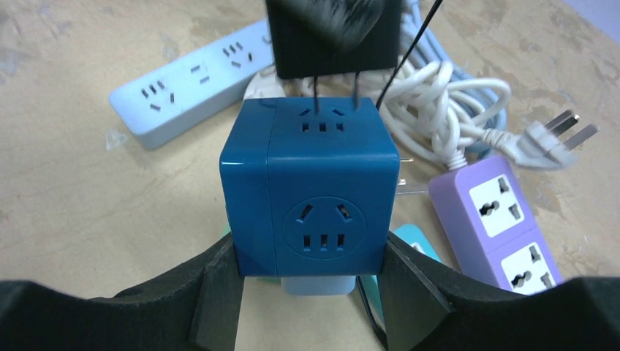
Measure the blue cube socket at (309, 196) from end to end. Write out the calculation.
Physical span: about 7.4 cm
Opposite edges: (309, 97), (309, 276)
Span in pixels = 276 - 97 = 179 px
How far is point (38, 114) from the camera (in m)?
0.238
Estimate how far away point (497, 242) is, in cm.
20.4
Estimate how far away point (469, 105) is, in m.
0.273
